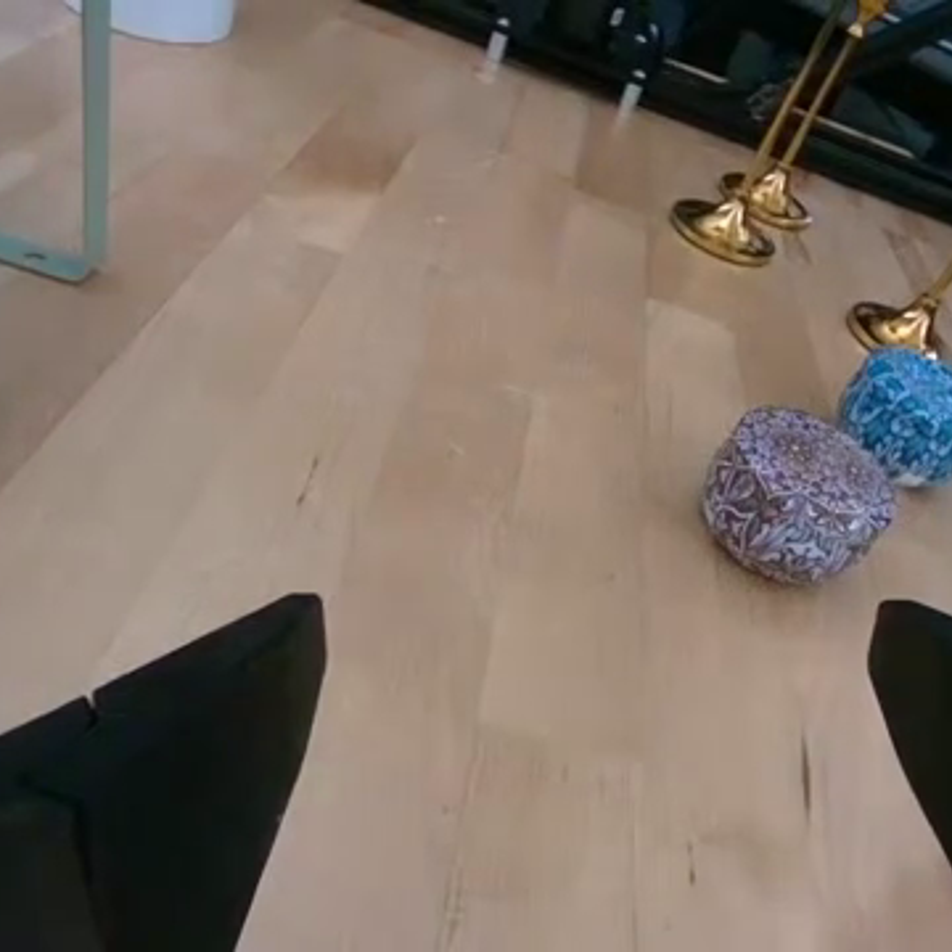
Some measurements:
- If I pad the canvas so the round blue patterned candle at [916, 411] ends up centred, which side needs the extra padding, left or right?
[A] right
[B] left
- [A]
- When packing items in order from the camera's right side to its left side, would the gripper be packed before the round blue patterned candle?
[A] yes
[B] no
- [B]
